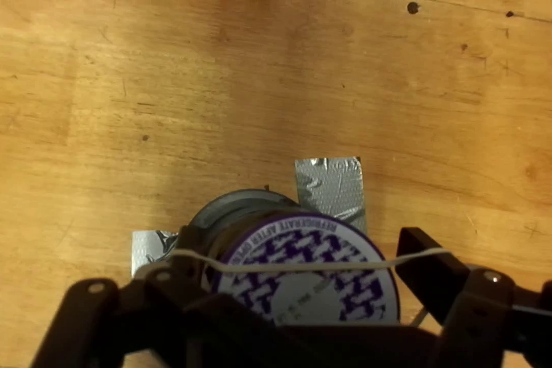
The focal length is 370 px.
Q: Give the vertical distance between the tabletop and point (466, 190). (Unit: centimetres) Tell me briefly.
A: Relative to the tabletop, the height of point (466, 190) is 0.0 cm.
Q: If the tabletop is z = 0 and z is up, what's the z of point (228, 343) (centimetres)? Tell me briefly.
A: Relative to the tabletop, the height of point (228, 343) is 17.8 cm.
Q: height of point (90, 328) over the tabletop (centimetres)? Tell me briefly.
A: Point (90, 328) is 16.9 cm above the tabletop.
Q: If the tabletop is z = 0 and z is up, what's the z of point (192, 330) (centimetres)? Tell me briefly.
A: Measured up from the tabletop, point (192, 330) is at 16.7 cm.
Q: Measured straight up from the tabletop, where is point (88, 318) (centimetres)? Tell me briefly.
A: Relative to the tabletop, the height of point (88, 318) is 16.6 cm.
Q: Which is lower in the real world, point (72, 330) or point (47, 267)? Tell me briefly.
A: Of point (72, 330) and point (47, 267), point (47, 267) is lower.
